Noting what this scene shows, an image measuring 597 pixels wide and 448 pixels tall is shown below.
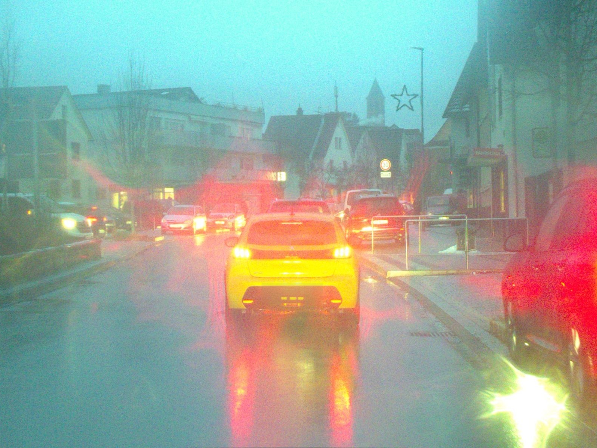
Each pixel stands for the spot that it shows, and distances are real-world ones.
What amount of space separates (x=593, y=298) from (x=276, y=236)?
23.7 feet

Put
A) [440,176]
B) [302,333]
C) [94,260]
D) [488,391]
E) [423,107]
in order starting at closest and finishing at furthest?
[488,391], [302,333], [94,260], [423,107], [440,176]

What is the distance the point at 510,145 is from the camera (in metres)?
42.4

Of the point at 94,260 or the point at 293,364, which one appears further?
the point at 94,260

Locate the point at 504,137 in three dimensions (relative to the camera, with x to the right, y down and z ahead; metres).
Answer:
(7.30, -3.03, 45.44)

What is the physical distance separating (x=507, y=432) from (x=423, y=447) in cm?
80

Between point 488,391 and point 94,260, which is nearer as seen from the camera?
point 488,391

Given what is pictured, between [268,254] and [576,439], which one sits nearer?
[576,439]

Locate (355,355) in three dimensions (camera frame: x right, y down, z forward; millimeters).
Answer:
(679, 1569, 15416)

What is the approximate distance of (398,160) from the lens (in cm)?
6867

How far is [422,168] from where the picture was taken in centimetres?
6858

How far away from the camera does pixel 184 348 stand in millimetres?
13961

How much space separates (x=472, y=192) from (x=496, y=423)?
196ft

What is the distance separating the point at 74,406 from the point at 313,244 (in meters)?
6.24

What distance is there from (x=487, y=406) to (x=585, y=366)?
85 cm

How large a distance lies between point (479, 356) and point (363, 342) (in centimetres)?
254

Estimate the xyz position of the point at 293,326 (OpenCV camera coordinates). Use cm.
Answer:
(-6, 122, 1534)

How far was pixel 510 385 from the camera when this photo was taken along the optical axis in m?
11.0

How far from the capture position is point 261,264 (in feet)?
50.9

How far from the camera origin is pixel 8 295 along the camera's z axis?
65.7ft

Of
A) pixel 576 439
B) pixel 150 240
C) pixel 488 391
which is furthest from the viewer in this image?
pixel 150 240

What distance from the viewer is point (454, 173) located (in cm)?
6845

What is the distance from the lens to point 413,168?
68663 millimetres
